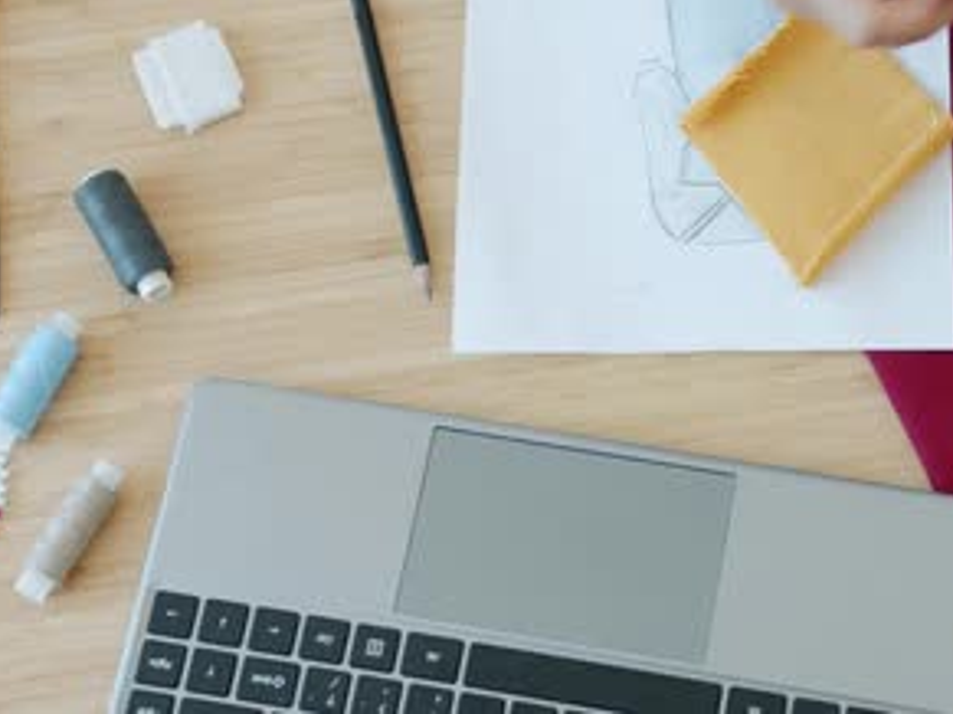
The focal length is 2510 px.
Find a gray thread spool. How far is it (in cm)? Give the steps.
Position in the image: (70, 532)
Edge pixels: (24, 597), (116, 466)
Apparent size = √((116 - 24)² + (597 - 466)²) = 160 px
Real size ≈ 6.5 cm
Distance from the camera = focal length × real size / apparent size = 2510 × 6.5 / 160 = 102.0 cm
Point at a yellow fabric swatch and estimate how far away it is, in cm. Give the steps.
Position in the image: (817, 139)
Edge pixels: (709, 158), (948, 112)
Apparent size = √((948 - 709)² + (158 - 112)²) = 243 px
Real size ≈ 10.3 cm
Distance from the camera = focal length × real size / apparent size = 2510 × 10.3 / 243 = 106.4 cm
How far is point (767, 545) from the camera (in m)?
1.02
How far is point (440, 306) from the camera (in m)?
1.06
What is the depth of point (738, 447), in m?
1.04
